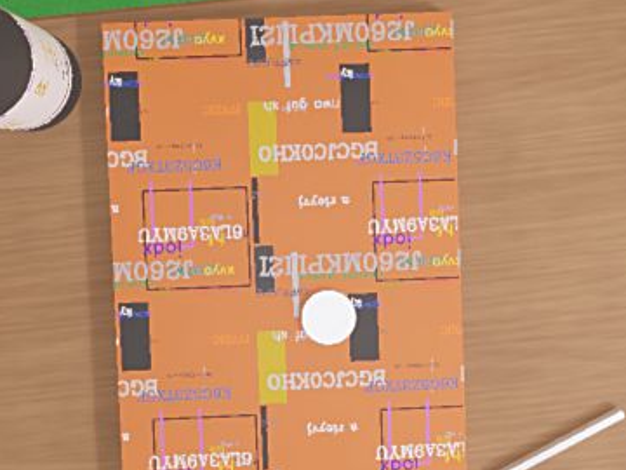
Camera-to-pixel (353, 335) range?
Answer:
The depth is 14.5 inches.
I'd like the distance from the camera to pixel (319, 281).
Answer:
Depth: 14.4 inches.
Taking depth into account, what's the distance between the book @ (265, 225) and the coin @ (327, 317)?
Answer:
Around 1.9 inches, point to point.
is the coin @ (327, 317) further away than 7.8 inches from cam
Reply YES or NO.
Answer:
YES.
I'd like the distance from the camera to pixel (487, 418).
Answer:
Depth: 15.0 inches.
